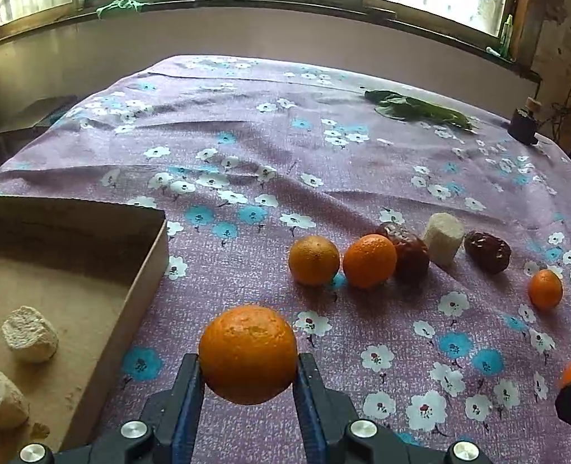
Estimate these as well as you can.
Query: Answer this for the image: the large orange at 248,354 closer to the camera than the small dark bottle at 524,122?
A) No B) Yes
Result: B
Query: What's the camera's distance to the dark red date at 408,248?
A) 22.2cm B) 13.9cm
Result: A
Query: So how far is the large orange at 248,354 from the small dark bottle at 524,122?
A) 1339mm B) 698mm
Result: B
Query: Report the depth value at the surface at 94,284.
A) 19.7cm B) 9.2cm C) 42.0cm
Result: A
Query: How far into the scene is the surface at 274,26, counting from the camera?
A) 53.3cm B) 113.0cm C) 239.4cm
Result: B
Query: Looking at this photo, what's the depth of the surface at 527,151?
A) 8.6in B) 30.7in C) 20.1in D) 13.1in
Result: C
